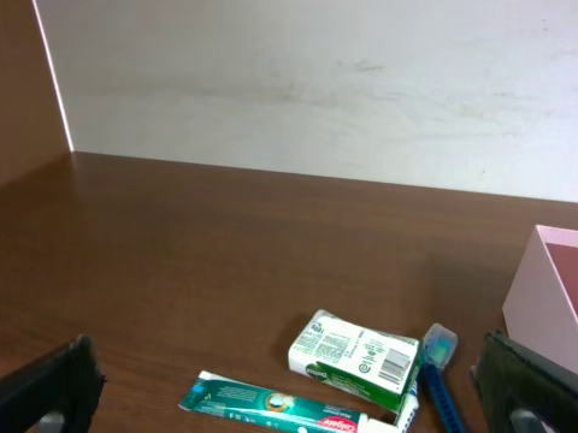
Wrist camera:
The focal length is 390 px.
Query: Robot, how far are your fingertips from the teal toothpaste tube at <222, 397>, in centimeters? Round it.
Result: 20 centimeters
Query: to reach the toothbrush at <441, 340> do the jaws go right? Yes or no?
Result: Yes
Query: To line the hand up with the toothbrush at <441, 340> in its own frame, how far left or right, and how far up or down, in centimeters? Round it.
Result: Right 12 centimeters and down 15 centimeters
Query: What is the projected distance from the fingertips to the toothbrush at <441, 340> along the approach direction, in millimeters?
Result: 167 millimeters
